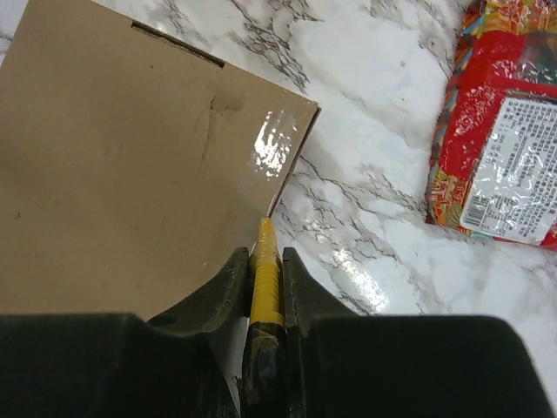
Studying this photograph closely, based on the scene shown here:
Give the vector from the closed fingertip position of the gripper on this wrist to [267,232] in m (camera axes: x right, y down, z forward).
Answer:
(-0.001, -0.009, 0.023)

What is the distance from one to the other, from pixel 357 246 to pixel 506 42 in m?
0.18

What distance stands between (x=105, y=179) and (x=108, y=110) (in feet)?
0.14

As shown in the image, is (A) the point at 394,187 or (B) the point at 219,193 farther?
(A) the point at 394,187

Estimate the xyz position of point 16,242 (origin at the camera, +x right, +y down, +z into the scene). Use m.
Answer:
(-0.159, 0.019, 0.203)

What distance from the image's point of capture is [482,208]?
26.2 centimetres

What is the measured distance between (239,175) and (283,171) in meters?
0.03

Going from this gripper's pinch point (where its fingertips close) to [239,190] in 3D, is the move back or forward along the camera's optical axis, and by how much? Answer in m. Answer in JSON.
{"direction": "forward", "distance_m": 0.058}

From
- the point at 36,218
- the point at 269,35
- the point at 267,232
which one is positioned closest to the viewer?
the point at 267,232

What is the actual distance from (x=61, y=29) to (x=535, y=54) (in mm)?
315

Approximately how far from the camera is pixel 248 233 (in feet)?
0.68

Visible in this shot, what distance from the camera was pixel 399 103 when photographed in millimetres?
272

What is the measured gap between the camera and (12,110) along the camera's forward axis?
0.659 feet

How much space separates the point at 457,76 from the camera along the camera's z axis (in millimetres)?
263

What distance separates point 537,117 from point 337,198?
152 millimetres

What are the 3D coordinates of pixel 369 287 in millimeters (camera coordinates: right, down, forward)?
(72, 63, 277)

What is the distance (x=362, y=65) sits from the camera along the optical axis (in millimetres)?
270

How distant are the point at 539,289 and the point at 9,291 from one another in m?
0.39

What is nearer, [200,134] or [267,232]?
[267,232]

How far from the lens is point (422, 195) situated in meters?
0.28

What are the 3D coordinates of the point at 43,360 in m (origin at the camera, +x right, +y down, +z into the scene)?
(-0.022, 0.014, 0.032)

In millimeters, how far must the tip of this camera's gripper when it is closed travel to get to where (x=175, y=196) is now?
85

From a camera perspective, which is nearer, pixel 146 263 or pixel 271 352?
pixel 271 352

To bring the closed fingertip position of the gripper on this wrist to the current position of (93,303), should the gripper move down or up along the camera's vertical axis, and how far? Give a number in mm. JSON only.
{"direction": "down", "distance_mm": 37}

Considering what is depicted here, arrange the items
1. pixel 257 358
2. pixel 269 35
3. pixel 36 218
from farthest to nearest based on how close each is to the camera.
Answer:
1. pixel 269 35
2. pixel 36 218
3. pixel 257 358

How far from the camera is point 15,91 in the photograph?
201mm

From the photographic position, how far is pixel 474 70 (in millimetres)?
251
